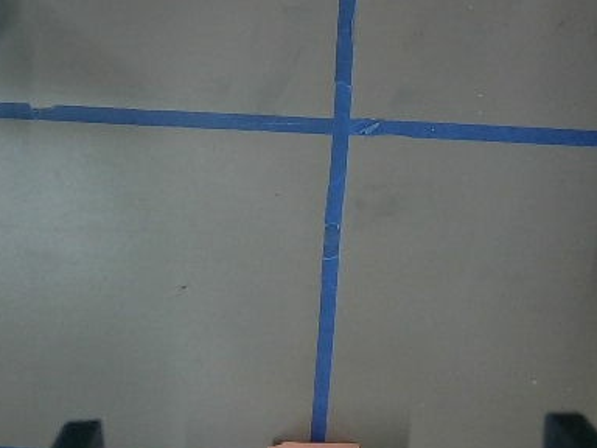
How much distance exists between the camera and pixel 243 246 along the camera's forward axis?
46.0 centimetres

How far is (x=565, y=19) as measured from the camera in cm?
42.1

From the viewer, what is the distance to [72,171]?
1.462 ft

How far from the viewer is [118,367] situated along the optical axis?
1.587 ft

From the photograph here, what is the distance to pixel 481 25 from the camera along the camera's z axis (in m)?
0.421

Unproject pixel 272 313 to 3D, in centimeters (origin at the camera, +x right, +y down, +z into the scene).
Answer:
(-1.7, 5.8, 47.3)

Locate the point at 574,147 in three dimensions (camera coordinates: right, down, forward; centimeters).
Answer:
(16.6, -4.7, 44.2)

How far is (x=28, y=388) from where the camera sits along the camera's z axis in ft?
1.601

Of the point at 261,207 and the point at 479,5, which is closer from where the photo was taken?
the point at 479,5

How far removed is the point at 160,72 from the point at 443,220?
0.196 meters

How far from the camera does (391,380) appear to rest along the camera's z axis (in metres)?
0.487

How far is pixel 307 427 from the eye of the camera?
497mm

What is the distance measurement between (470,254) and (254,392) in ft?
0.552

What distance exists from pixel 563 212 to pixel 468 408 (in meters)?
0.144

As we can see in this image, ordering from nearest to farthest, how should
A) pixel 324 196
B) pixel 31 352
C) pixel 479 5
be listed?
pixel 479 5 < pixel 324 196 < pixel 31 352

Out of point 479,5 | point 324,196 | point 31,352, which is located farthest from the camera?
point 31,352

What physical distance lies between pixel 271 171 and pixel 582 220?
0.194 metres

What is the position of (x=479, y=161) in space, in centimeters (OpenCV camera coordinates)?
(11.0, -3.9, 44.5)

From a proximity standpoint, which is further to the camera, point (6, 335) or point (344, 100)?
point (6, 335)

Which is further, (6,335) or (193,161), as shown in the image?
(6,335)

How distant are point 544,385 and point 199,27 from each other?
31.8 cm

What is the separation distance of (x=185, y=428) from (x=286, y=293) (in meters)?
0.119

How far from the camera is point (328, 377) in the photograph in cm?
48.6
